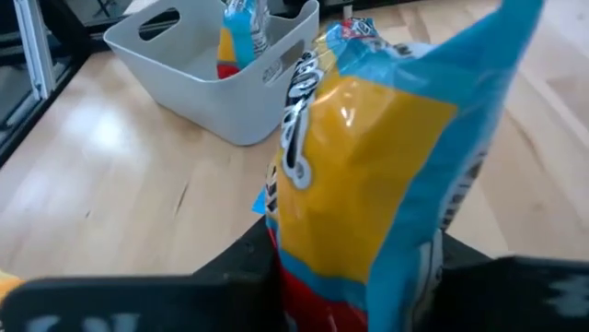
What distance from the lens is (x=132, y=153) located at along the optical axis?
30.6 cm

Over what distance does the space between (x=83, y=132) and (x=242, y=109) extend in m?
0.226

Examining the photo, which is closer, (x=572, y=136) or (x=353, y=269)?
(x=353, y=269)

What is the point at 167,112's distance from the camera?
13.41 inches

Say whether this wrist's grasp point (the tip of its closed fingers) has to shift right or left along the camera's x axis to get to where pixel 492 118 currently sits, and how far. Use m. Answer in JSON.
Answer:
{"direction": "right", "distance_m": 0.023}

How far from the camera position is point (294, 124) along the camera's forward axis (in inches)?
2.49

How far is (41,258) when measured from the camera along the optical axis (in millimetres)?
243

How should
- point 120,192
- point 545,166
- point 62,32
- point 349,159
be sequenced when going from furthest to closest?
point 62,32, point 120,192, point 545,166, point 349,159

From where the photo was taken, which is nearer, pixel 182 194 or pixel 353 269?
pixel 353 269

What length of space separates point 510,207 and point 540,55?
188 millimetres

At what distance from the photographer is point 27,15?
39.3 cm

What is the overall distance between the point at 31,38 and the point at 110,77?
4.25 inches

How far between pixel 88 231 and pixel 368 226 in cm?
27.5

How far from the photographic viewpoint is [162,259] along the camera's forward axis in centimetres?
22.5

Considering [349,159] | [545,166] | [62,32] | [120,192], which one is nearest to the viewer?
[349,159]

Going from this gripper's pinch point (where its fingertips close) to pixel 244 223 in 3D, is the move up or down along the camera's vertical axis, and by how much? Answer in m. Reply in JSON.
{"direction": "down", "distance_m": 0.026}

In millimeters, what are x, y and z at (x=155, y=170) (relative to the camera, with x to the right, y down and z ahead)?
(-132, 4, 286)

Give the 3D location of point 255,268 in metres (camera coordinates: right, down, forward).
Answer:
(-0.008, 0.021, 0.061)

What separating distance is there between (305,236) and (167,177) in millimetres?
245

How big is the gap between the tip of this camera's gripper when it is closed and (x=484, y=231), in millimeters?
148

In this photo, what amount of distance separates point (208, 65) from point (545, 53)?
368mm

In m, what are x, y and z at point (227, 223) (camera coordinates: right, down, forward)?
(-0.052, 0.045, 0.235)

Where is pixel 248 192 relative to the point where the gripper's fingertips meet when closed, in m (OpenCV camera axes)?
(-0.049, 0.003, 0.142)

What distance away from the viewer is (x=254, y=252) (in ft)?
0.224

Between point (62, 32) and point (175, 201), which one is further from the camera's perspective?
point (62, 32)

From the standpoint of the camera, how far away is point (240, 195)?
0.250m

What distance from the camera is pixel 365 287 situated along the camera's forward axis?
0.201 feet
